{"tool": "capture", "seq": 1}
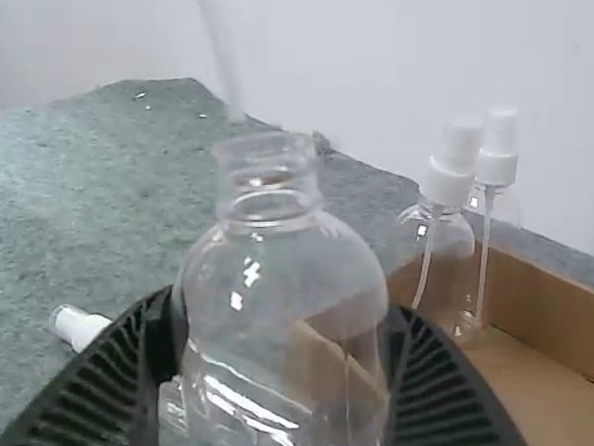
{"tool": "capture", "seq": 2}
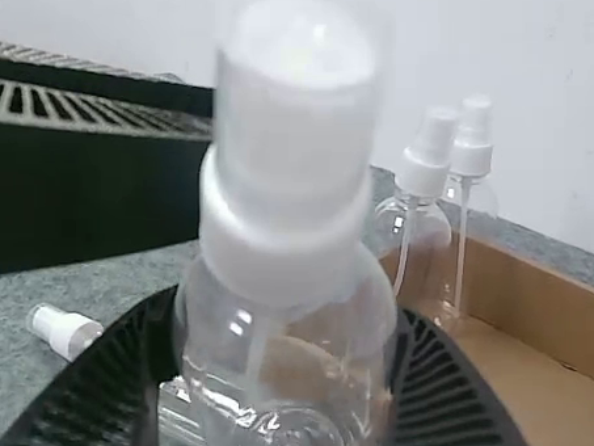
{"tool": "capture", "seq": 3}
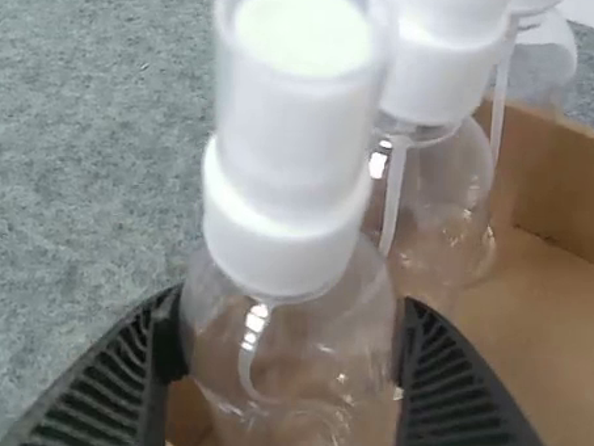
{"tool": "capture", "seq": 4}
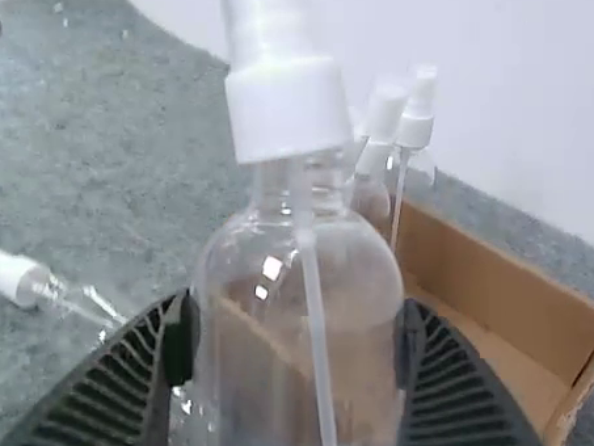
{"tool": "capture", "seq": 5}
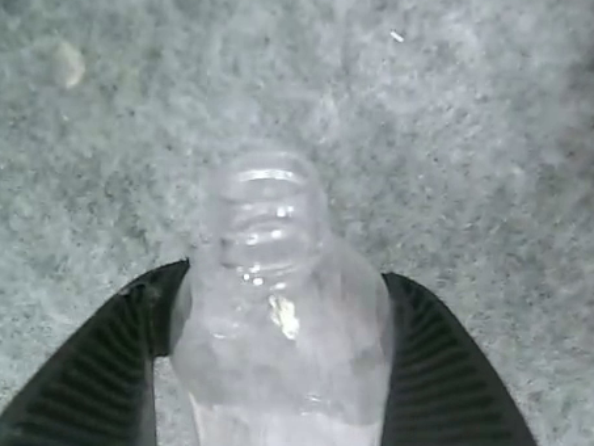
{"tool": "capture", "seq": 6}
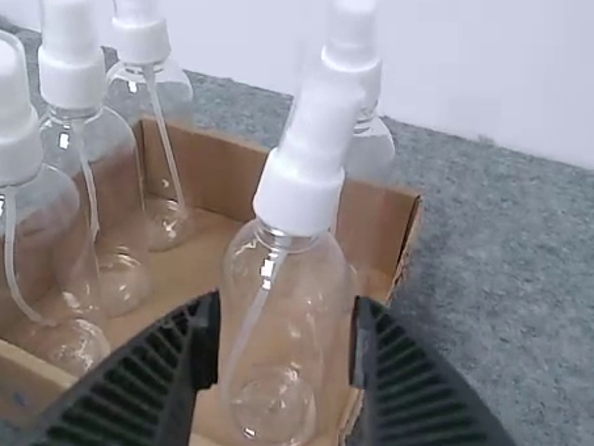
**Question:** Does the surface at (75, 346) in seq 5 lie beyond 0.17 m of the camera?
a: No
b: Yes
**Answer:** a

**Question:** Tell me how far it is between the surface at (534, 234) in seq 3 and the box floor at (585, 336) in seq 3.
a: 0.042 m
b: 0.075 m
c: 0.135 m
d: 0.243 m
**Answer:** a

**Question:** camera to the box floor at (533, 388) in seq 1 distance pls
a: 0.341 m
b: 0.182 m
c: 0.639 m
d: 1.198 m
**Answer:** a

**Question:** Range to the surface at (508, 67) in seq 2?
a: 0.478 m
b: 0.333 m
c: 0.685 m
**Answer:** a

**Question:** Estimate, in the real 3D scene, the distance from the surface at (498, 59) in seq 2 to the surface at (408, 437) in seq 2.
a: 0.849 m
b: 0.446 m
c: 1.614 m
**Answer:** b

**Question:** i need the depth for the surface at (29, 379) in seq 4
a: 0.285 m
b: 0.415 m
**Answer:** a

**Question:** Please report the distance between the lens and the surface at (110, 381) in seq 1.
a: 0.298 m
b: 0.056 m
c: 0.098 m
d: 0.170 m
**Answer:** c

